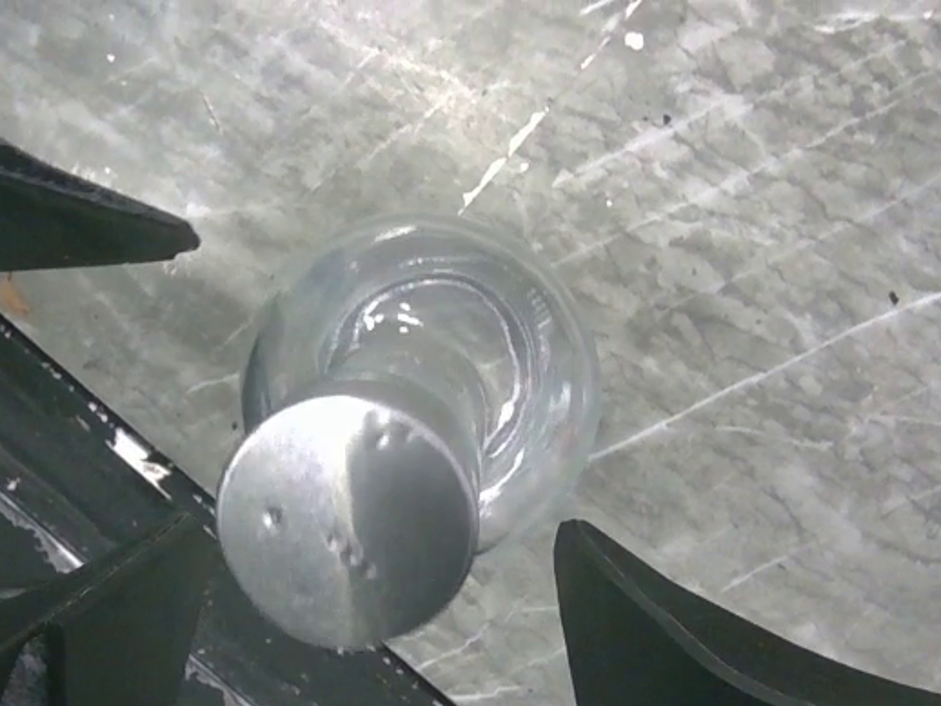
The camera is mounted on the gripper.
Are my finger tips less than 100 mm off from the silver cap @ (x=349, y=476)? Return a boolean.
True
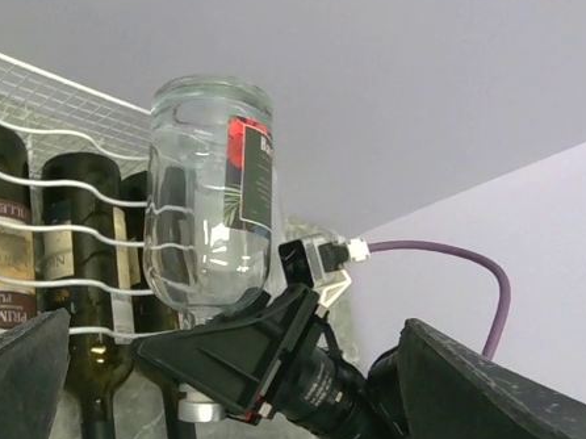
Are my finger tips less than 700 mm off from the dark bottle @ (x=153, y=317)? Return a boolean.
True
